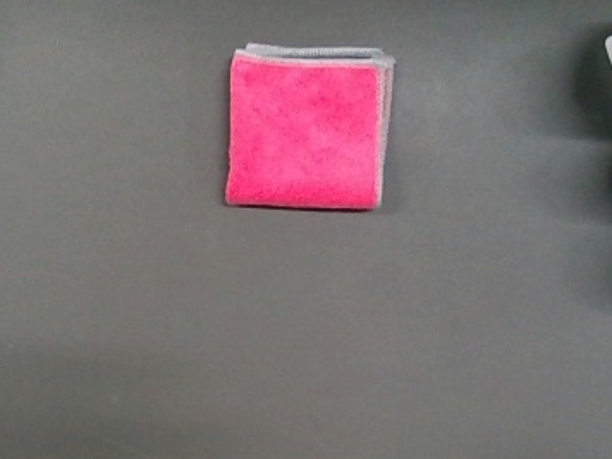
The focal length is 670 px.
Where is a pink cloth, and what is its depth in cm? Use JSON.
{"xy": [310, 105], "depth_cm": 50.4}
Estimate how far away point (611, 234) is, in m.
0.523
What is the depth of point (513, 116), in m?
0.511
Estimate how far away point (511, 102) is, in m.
0.509
